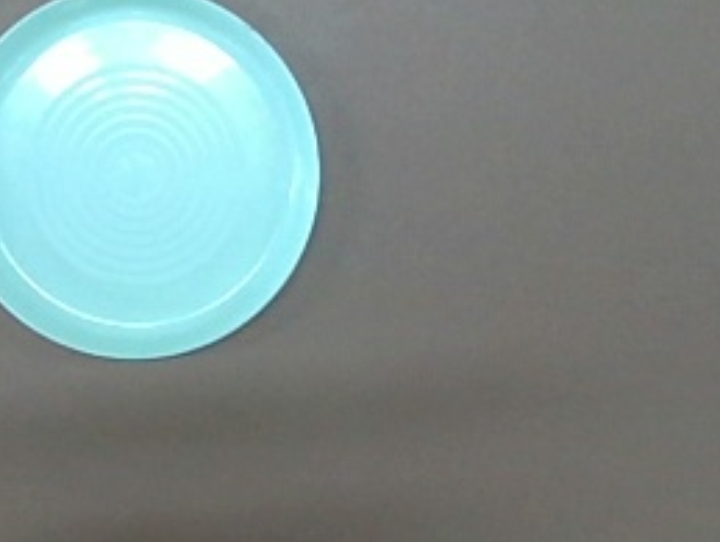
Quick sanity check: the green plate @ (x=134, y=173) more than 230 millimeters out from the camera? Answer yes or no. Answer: Yes
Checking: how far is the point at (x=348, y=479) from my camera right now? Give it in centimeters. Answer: 56.6 centimeters
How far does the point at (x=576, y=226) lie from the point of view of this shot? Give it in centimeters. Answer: 57.0 centimeters
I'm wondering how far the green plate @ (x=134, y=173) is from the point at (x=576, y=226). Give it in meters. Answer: 0.227 meters
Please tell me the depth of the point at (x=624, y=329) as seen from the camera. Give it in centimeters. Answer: 57.9 centimeters
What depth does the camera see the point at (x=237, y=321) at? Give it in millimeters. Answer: 542 millimeters
